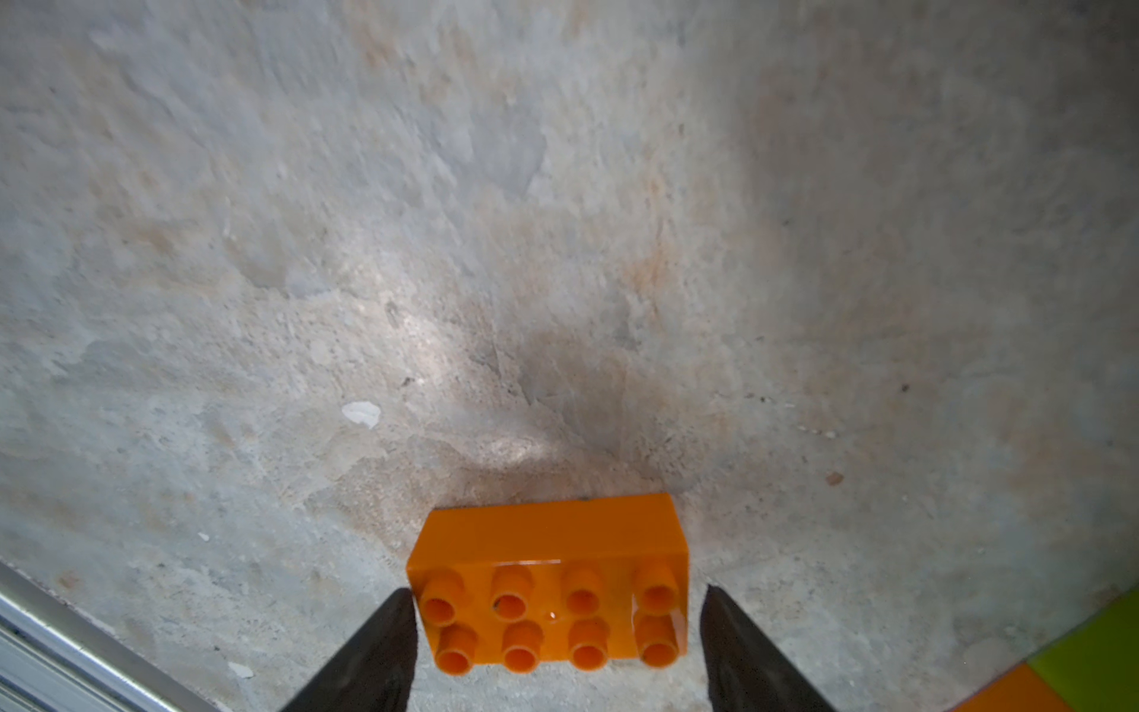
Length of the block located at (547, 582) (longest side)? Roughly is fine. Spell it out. sixty-two millimetres
